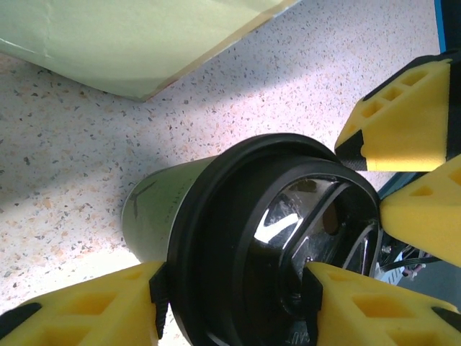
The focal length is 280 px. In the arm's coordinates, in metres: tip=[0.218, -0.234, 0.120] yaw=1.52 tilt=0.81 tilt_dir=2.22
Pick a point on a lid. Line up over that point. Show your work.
Lid: at (238, 238)
Spot straight below the gripper: (234, 275)
Gap right in the image: about -0.007 m
Gap up in the image: about 0.015 m
Image right, in the arm's axes = (cos(yaw), sin(yaw)) = (cos(1.52), sin(1.52)) = (0.051, 0.999)
Image up, in the arm's axes = (-sin(yaw), cos(yaw)) = (-0.999, 0.051)
Move = gap right * image right + gap up * image up = -0.007 * (0.051, 0.999) + 0.015 * (-0.999, 0.051) = (-0.015, -0.006) m
Target = tip + move = (0.218, -0.234) + (-0.015, -0.006) = (0.203, -0.240) m
Distance to move = sqrt((-0.015)^2 + (-0.006)^2) = 0.016 m
Already lined up (within 0.02 m)? 0.016 < 0.02, so yes
